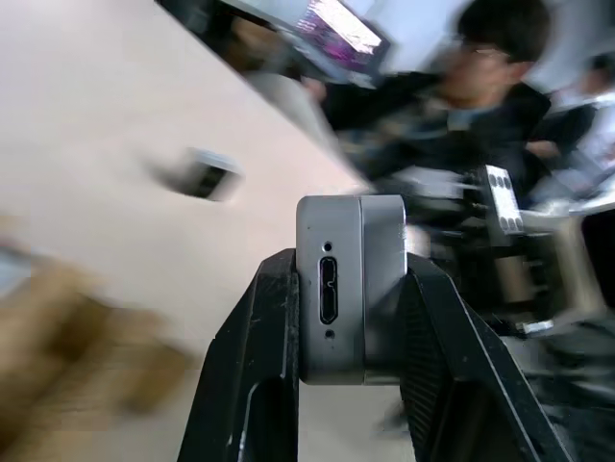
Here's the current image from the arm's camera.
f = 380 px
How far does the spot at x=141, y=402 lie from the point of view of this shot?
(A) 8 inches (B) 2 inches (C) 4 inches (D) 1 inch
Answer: A
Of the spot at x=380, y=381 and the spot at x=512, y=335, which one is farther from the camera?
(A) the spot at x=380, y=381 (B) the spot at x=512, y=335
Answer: B
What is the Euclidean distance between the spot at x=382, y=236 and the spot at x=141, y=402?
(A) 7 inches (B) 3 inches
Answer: A
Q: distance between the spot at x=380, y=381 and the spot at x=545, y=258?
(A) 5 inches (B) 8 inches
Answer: A
